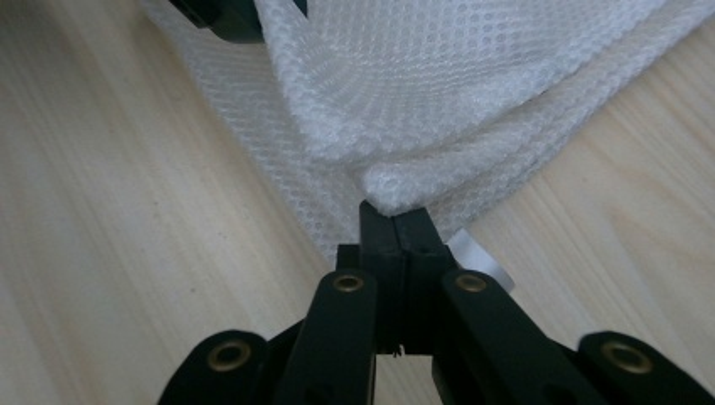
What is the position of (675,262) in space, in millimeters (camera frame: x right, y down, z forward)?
(120, 23, 137)

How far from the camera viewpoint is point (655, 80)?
15.4 centimetres

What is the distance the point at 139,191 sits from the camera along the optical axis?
13.8 centimetres

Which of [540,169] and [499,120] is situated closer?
[499,120]

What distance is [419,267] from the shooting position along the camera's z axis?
2.80 inches

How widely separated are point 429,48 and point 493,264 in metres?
0.083

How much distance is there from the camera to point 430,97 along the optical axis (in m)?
0.117

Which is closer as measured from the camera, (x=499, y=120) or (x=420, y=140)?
(x=420, y=140)

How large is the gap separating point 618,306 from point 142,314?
6.72 inches

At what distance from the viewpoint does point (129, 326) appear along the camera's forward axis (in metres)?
0.127

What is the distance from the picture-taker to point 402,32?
139 millimetres

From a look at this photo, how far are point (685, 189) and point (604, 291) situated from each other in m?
0.055

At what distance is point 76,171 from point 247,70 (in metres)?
0.076

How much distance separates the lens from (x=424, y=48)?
0.137m

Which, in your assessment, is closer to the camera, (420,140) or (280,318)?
(420,140)

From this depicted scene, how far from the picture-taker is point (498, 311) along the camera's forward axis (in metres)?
0.059

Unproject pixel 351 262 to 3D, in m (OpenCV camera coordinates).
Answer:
(-0.001, 0.013, 0.077)
